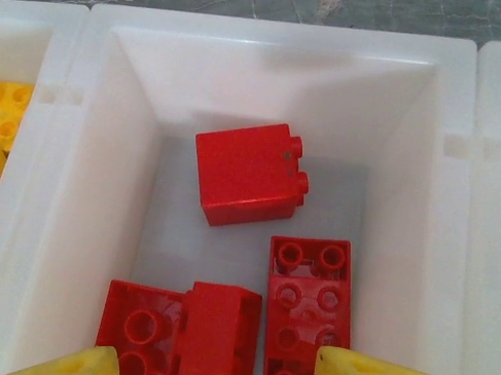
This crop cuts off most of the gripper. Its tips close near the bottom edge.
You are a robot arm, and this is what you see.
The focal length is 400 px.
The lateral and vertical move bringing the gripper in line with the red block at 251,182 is 1.3 cm right and 1.6 cm up.
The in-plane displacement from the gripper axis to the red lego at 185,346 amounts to 1.1 cm left and 3.4 cm down.
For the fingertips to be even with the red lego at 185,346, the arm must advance 4.1 cm.
